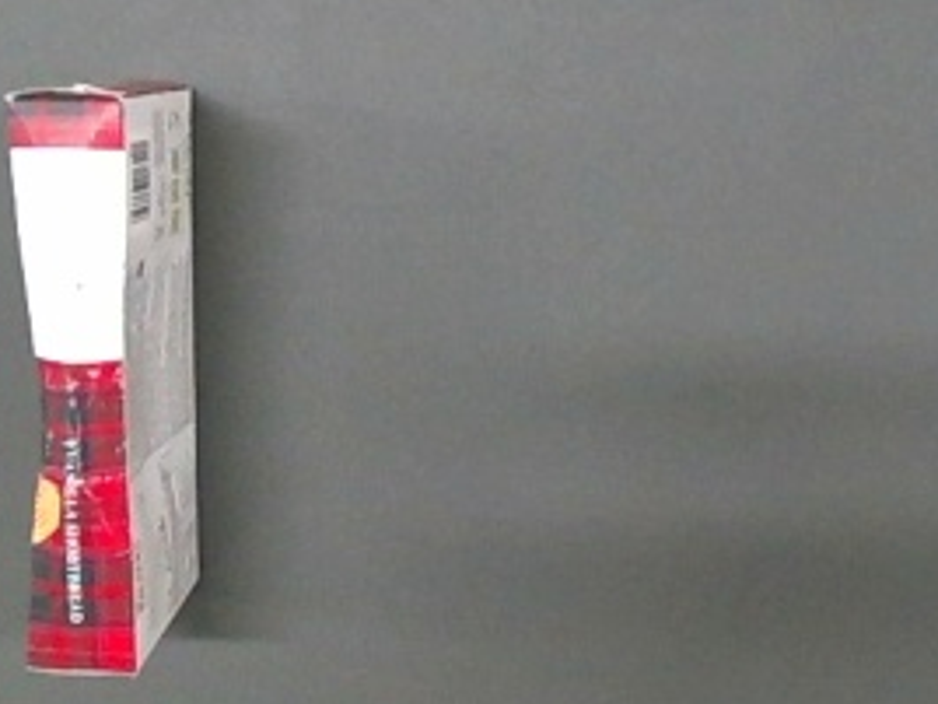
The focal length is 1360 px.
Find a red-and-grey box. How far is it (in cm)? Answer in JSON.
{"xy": [103, 383], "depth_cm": 45.6}
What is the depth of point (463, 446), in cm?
56.1
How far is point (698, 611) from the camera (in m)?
0.576
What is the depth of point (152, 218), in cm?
47.7
